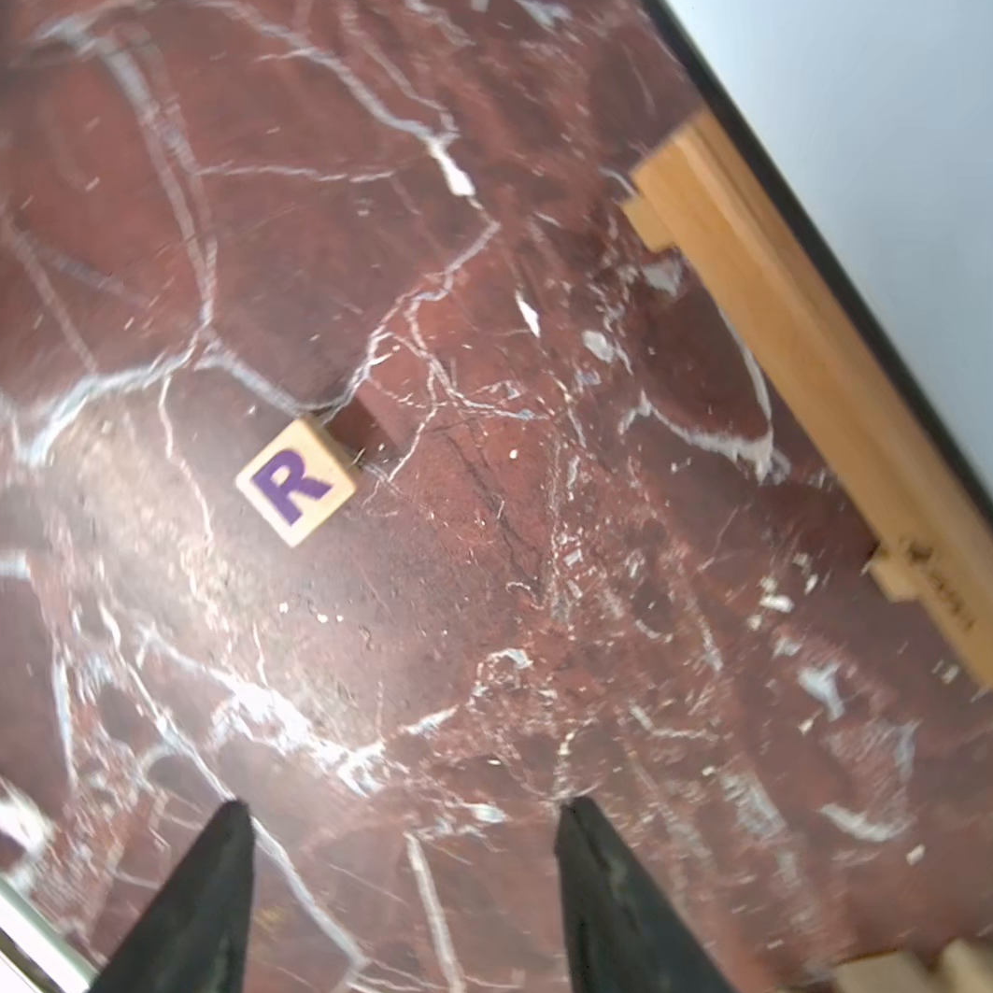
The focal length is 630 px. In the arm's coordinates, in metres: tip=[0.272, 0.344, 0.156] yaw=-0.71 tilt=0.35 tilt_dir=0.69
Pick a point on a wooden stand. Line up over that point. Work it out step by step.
Wooden stand: at (702, 205)
Where the gripper would land: (384, 563)
Error right in the image ≈ 0.082 m
Error up in the image ≈ 0.107 m
Image right, in the arm's axes = (cos(yaw), sin(yaw)) = (cos(-0.71), sin(-0.71)) = (0.758, -0.652)
Image up, in the arm's axes = (-sin(yaw), cos(yaw)) = (0.652, 0.758)
Move = error right × image right + error up × image up = 0.082 × (0.758, -0.652) + 0.107 × (0.652, 0.758) = (0.132, 0.028) m
Target = tip + move = (0.272, 0.344) + (0.132, 0.028) = (0.404, 0.372) m
Distance to move = √(0.132² + 0.028²) = 0.135 m
Already lined up (within 0.02 m)? 0.135 ≥ 0.02, so no
